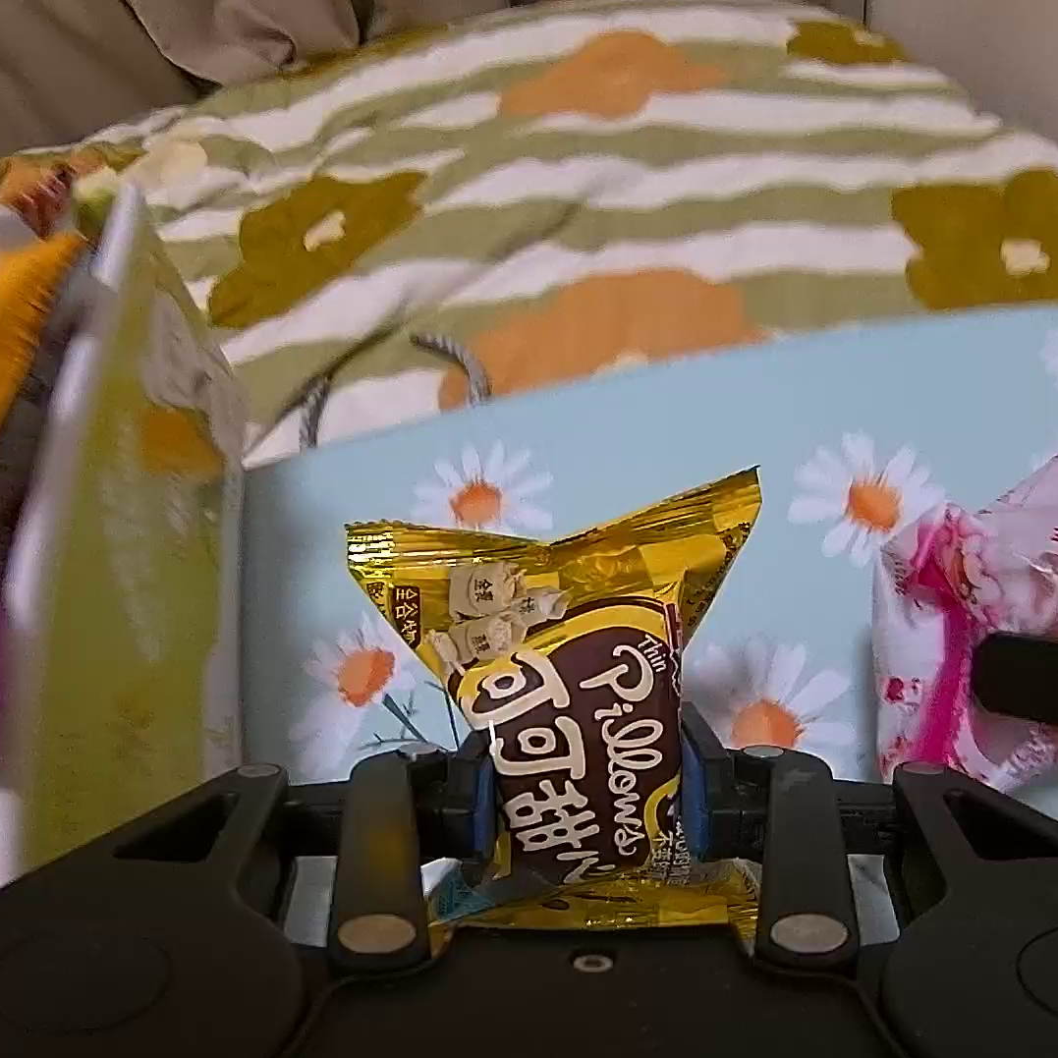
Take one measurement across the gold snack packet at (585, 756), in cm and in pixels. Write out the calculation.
True size ≈ 6.4 cm
Endpoints: (555, 541), (602, 879)
Size in pixels = √((602 − 555)² + (879 − 541)²) = 341 px
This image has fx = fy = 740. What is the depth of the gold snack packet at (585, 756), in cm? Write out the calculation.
Depth = focal length × true size ÷ size in pixels = 740 × 6.4 ÷ 341 = 13.9 cm
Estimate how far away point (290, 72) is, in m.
0.848
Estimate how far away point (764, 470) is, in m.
0.261
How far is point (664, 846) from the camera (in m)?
0.123
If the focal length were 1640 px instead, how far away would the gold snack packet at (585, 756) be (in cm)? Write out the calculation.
Depth = focal length × true size ÷ size in pixels = 1640 × 6.4 ÷ 341 = 30.8 cm
